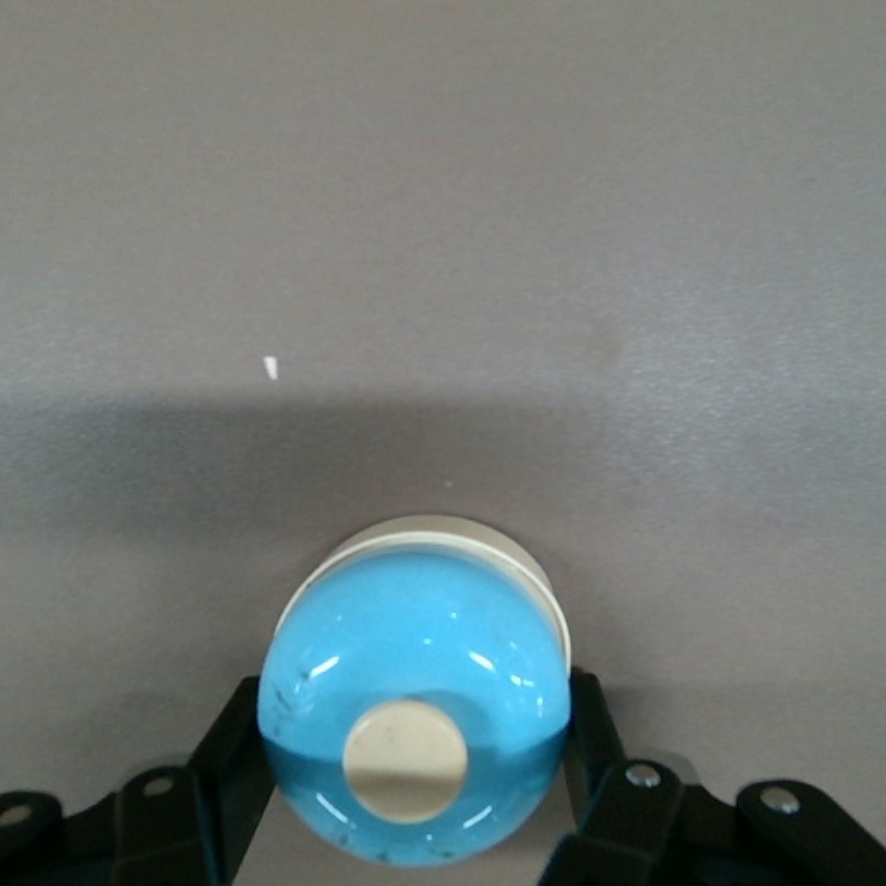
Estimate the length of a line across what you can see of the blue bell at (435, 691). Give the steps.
True size ~ 5.2 cm
Opposite edges: (261, 691), (567, 691)
Size in the image = 567 - 261 = 306 px
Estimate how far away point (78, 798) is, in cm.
15.7
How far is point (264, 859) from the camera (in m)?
0.156
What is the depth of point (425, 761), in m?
0.111
